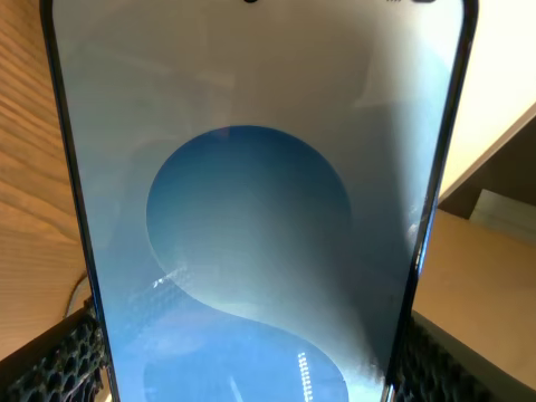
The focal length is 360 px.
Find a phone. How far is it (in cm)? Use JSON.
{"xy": [259, 111], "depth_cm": 6.9}
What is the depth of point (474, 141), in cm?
53.0
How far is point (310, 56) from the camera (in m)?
0.066
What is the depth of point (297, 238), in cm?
7.8
